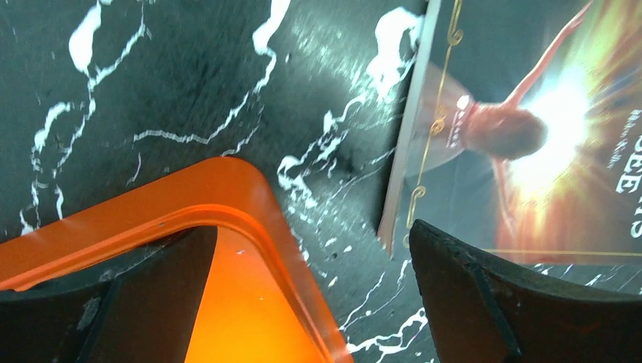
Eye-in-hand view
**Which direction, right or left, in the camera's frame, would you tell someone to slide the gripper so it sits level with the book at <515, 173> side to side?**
right

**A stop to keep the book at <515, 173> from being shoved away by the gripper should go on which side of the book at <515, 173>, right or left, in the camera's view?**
right

